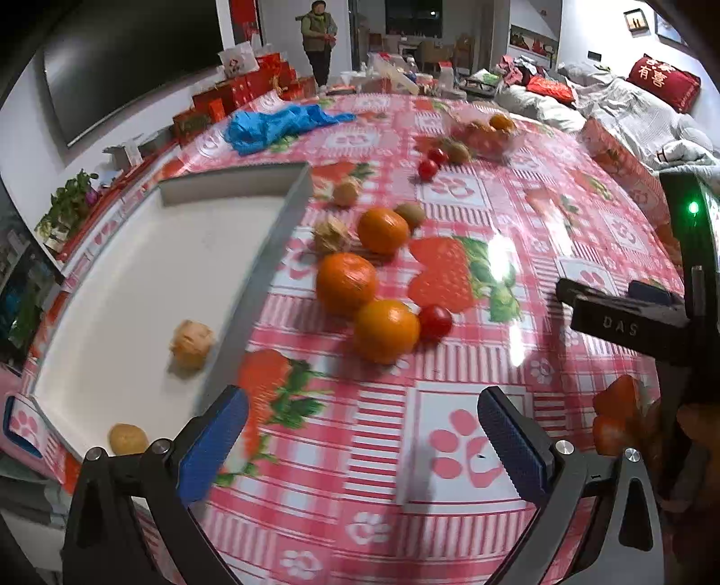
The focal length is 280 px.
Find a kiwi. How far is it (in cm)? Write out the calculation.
Pixel: (410, 213)
Edge pixels: (403, 202), (421, 225)
Apparent size = √((421 - 403)² + (225 - 202)²) = 29 px
Actual size ≈ 2.3 cm
Distance = focal length · actual size / apparent size = 280 · 2.3 / 29 = 22.2 cm
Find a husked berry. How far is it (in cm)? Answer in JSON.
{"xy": [191, 344], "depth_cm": 13.7}
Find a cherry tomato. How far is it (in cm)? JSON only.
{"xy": [435, 321], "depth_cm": 15.2}
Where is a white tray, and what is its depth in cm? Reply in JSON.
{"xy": [135, 279], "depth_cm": 20.2}
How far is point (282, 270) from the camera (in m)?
0.200
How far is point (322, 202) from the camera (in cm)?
24.9
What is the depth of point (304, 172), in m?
0.219
